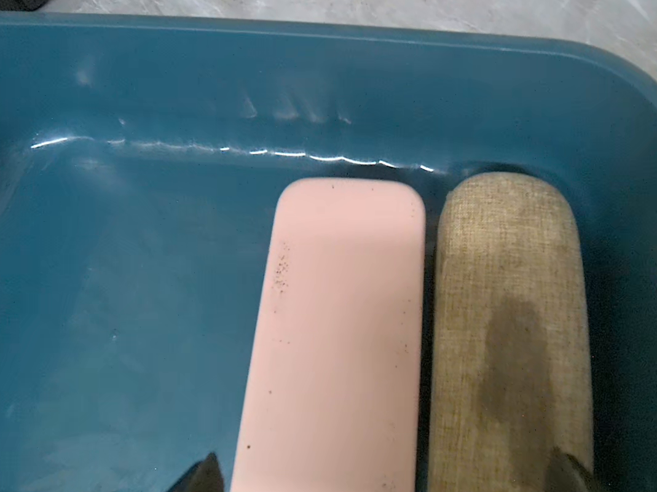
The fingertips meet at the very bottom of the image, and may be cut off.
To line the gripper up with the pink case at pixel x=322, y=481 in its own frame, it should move 19 millimeters to the left and 53 millimeters down.
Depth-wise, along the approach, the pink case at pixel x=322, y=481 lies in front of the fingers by 39 millimeters.
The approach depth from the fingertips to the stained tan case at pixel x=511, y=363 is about 60 millimeters.
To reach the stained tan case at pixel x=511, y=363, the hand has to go right.
